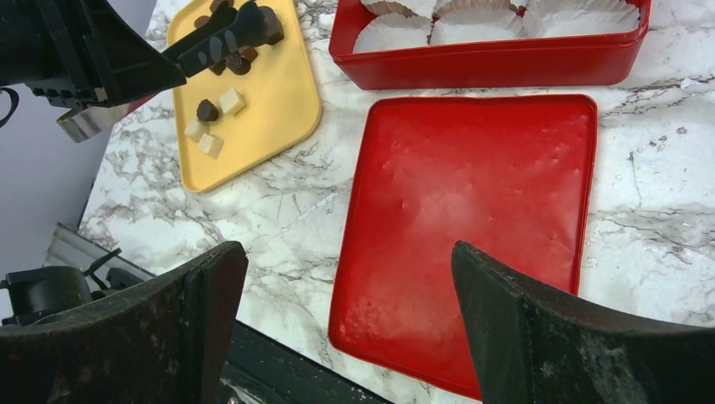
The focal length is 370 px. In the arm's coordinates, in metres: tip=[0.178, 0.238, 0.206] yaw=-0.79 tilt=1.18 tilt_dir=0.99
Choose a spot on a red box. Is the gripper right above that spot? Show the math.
Red box: at (579, 61)
Where the gripper would land: (458, 276)
Gap right in the image ≈ 0.110 m
Gap up in the image ≈ 0.150 m
Image right, in the arm's axes = (cos(yaw), sin(yaw)) = (cos(-0.79), sin(-0.79)) = (0.704, -0.710)
Image up, in the arm's axes = (-sin(yaw), cos(yaw)) = (0.710, 0.704)
Move = gap right × image right + gap up × image up = 0.110 × (0.704, -0.710) + 0.150 × (0.710, 0.704) = (0.184, 0.027) m
Goal = tip + move = (0.178, 0.238) + (0.184, 0.027) = (0.362, 0.265) m
Distance to move = √(0.184² + 0.027²) = 0.186 m
Lined up (within 0.02 m)? 0.186 ≥ 0.02, so no
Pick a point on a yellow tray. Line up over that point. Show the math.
Yellow tray: at (279, 117)
Where the gripper would land: (458, 276)
Gap right in the image ≈ -0.195 m
Gap up in the image ≈ 0.194 m
Image right, in the arm's axes = (cos(yaw), sin(yaw)) = (cos(-0.79), sin(-0.79)) = (0.704, -0.710)
Image up, in the arm's axes = (-sin(yaw), cos(yaw)) = (0.710, 0.704)
Move = gap right × image right + gap up × image up = -0.195 × (0.704, -0.710) + 0.194 × (0.710, 0.704) = (0.000, 0.275) m
Goal = tip + move = (0.178, 0.238) + (0.000, 0.275) = (0.178, 0.513) m
Distance to move = √(0.000² + 0.275²) = 0.275 m
Lined up before the move (within 0.02 m)? 0.275 ≥ 0.02, so no
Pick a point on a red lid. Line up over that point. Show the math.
Red lid: at (475, 172)
Where the gripper would land: (458, 276)
Gap right in the image ≈ 0.023 m
Gap up in the image ≈ 0.090 m
Image right, in the arm's axes = (cos(yaw), sin(yaw)) = (cos(-0.79), sin(-0.79)) = (0.704, -0.710)
Image up, in the arm's axes = (-sin(yaw), cos(yaw)) = (0.710, 0.704)
Move = gap right × image right + gap up × image up = 0.023 × (0.704, -0.710) + 0.090 × (0.710, 0.704) = (0.080, 0.047) m
Goal = tip + move = (0.178, 0.238) + (0.080, 0.047) = (0.258, 0.285) m
Distance to move = √(0.080² + 0.047²) = 0.093 m
Lined up before the move (within 0.02 m)? 0.093 ≥ 0.02, so no
